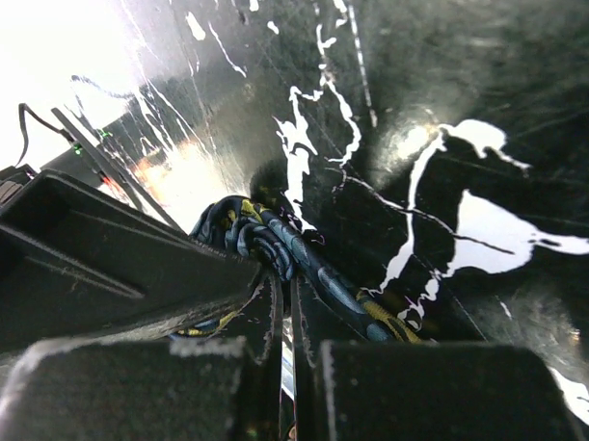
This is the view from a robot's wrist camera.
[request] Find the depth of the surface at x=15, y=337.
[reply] 4.1 inches
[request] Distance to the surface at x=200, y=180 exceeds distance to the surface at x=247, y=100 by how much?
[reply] 3.6 inches
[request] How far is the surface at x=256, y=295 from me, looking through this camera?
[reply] 4.4 inches
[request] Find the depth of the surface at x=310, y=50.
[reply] 2.6 inches
